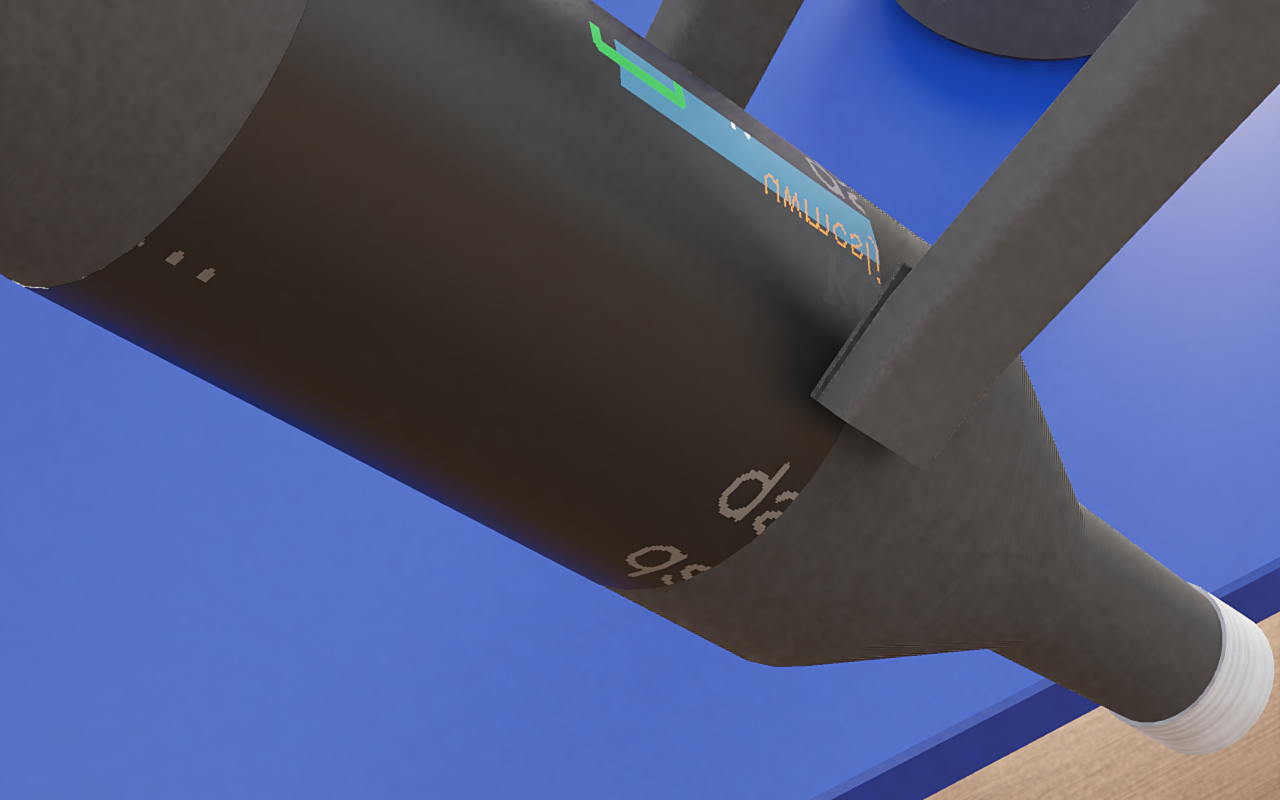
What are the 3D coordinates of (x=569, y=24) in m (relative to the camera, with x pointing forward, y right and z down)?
(0.350, -0.010, -0.052)

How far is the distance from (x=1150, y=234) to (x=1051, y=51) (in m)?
0.096

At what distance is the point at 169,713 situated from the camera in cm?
69.6

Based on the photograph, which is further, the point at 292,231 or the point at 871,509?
the point at 871,509

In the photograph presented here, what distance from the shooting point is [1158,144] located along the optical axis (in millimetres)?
358

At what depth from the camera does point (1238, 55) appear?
0.354 m

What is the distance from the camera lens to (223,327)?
0.333 metres

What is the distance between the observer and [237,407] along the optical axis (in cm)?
78.3

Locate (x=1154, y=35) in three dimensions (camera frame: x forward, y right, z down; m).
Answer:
(0.351, 0.071, -0.050)

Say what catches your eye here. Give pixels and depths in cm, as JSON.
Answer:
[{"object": "bottle", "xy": [572, 326], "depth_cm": 34.7}]

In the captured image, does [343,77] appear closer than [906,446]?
Yes

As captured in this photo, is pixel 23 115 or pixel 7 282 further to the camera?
pixel 7 282

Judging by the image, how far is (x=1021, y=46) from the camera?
92.5 centimetres

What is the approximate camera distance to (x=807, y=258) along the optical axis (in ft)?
1.224

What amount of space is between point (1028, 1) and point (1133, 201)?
56.5 centimetres

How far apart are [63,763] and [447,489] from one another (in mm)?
347

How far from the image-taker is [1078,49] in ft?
3.044

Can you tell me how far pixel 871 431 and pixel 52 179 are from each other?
0.410 ft
